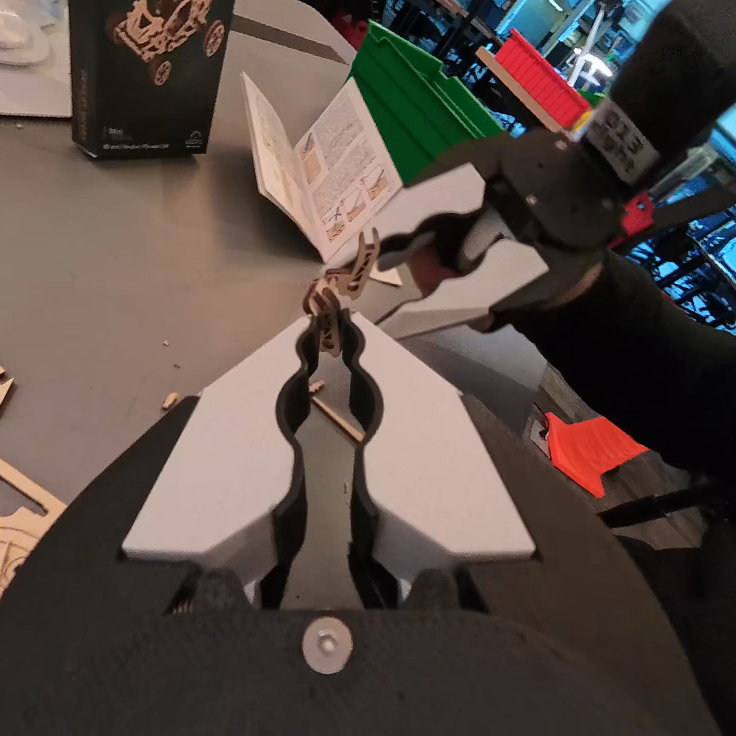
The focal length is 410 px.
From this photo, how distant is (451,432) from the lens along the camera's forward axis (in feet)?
0.285

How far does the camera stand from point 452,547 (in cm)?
6.6

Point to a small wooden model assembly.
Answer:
(338, 288)

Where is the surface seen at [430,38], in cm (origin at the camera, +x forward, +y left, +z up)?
(408.0, -58.2, 325.8)

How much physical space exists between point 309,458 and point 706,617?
0.215 m

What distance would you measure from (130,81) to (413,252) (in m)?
0.199

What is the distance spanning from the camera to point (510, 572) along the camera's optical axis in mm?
64

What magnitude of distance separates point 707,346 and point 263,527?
1.372 feet

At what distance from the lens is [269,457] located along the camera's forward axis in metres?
0.078

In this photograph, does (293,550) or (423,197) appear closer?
(293,550)

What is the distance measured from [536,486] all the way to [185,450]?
2.58 inches

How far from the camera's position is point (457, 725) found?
0.147ft

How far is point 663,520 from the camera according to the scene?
225.1 centimetres

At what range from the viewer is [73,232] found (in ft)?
0.688

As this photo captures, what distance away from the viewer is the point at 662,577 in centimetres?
26.6

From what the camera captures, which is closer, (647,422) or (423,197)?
(423,197)

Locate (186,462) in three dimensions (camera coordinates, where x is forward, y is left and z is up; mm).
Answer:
(75, 35, -18)

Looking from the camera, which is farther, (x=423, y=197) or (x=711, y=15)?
(x=423, y=197)
